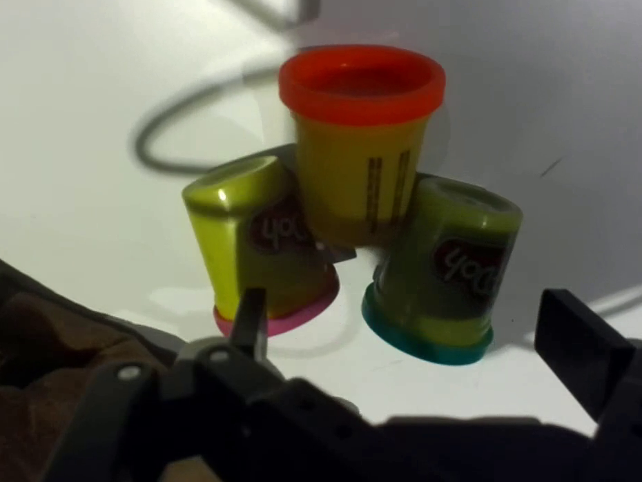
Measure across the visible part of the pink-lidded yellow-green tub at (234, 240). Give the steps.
Physical span ≈ 3.9 cm
Opposite edges: (204, 261), (309, 232)
Span in the image = √((309 - 204)² + (261 - 232)²) = 109 px
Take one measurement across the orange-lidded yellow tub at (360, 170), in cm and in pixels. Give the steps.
Physical span ≈ 6.9 cm
Opposite edges: (361, 45), (361, 246)
Span in the image = 246 - 45 = 201 px
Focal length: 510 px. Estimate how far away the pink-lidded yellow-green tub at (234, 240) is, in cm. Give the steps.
Depth = focal length · physical span / span in the image = 510 · 3.9 / 109 = 18.2 cm
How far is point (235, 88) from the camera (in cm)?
18.9
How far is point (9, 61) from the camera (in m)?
0.19
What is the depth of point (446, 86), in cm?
18.3
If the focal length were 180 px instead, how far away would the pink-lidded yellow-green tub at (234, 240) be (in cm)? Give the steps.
Depth = focal length · physical span / span in the image = 180 · 3.9 / 109 = 6.4 cm
